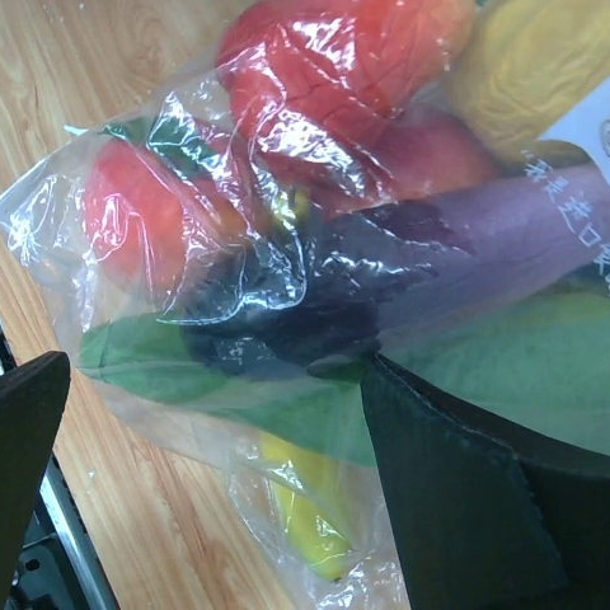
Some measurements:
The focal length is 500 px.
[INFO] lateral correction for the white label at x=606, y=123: right
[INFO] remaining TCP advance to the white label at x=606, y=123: 40 mm
